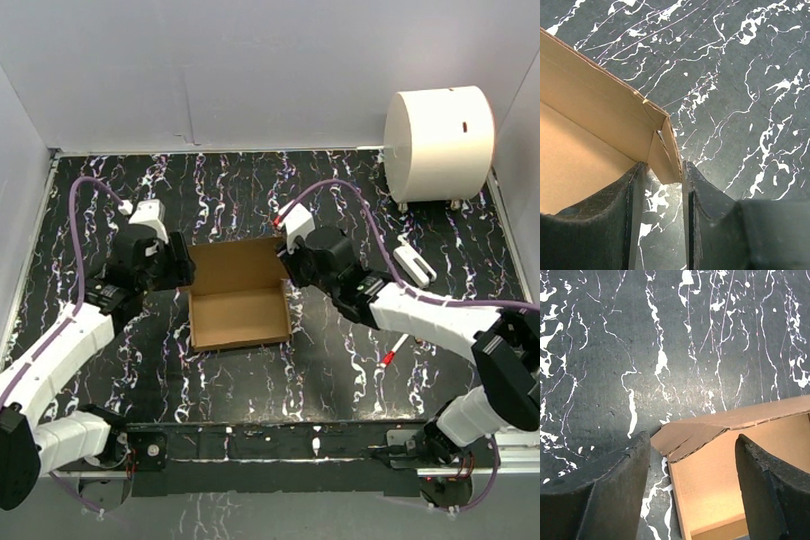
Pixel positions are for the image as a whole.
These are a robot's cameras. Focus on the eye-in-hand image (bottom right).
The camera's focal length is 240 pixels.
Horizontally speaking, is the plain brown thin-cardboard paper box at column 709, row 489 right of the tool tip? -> yes
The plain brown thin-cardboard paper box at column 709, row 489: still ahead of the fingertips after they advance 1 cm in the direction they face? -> yes
